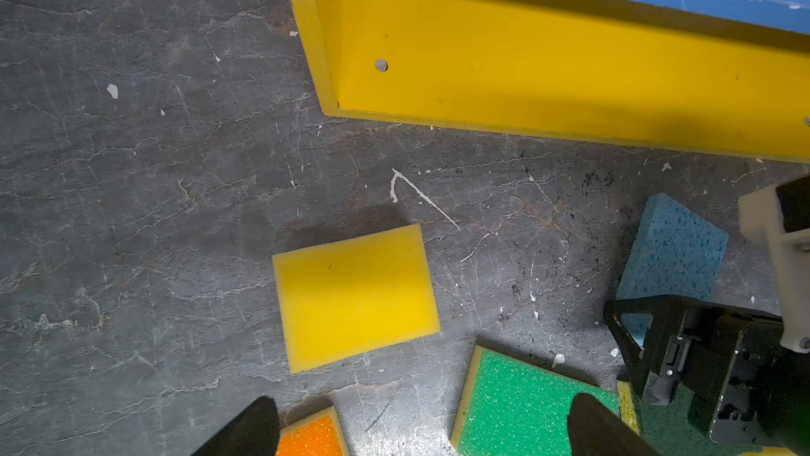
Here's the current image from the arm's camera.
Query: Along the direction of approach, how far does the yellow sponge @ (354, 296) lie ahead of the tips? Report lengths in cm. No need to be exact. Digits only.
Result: 11
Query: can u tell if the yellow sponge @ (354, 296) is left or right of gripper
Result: left
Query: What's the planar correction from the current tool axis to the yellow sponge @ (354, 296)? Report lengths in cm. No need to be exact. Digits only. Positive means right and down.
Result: [-4, 3]
